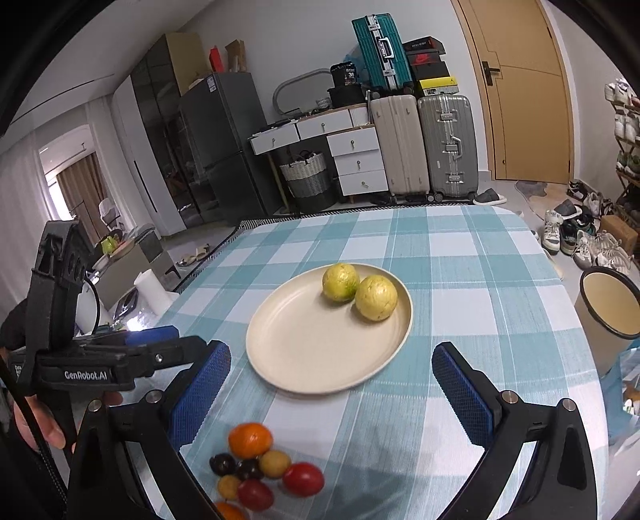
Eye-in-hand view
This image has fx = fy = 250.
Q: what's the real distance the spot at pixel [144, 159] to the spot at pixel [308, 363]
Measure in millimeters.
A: 3401
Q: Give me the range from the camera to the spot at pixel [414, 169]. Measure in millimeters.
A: 1548
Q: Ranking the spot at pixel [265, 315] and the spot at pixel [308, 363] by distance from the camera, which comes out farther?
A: spot at pixel [265, 315]
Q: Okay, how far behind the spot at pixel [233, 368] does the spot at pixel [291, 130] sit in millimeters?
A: 1343
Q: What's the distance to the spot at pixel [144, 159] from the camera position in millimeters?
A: 2155
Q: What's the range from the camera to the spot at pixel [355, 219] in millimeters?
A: 511
